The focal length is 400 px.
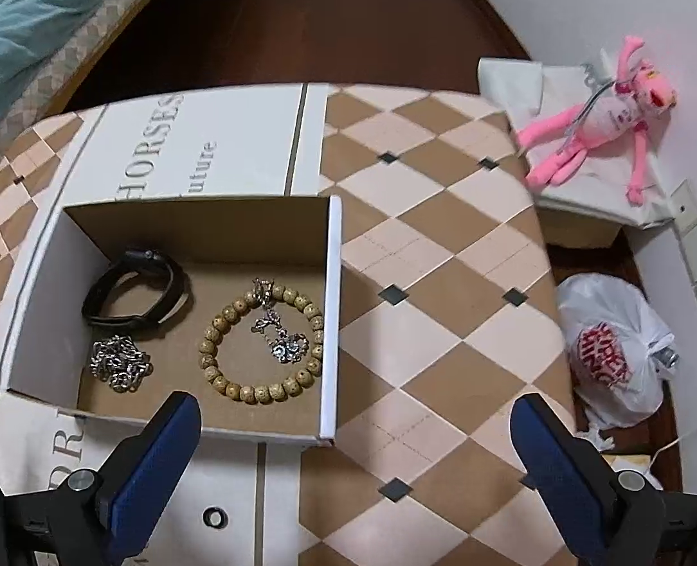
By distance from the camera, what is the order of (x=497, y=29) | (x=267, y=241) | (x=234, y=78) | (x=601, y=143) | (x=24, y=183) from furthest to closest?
(x=497, y=29), (x=234, y=78), (x=601, y=143), (x=24, y=183), (x=267, y=241)

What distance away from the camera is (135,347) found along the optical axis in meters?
0.23

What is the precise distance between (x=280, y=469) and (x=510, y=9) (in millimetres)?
1510

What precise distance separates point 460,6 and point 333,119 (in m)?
1.53

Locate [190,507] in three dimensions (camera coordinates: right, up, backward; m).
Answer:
(-0.091, -0.128, -0.188)

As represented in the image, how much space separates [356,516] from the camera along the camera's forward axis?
0.19 metres

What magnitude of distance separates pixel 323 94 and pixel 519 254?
0.744 feet

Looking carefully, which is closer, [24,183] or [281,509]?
[281,509]

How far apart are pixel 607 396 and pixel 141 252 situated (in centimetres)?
66.6

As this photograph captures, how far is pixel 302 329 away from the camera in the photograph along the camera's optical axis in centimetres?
23.6

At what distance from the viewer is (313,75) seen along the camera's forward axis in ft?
3.45

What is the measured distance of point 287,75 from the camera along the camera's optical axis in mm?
1051

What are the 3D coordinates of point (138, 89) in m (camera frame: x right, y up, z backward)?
(-0.683, 0.628, -1.045)

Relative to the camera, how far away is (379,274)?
0.26 m

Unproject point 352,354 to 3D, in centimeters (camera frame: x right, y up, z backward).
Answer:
(0.2, -4.2, -23.2)

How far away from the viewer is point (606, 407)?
557 millimetres

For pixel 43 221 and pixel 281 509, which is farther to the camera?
pixel 43 221

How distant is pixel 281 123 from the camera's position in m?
0.32

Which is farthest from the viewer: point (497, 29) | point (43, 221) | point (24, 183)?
point (497, 29)

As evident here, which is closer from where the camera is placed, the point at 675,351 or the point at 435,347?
the point at 435,347

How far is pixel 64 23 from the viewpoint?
0.42m

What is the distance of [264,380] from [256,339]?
26 mm

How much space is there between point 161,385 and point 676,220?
0.81 m
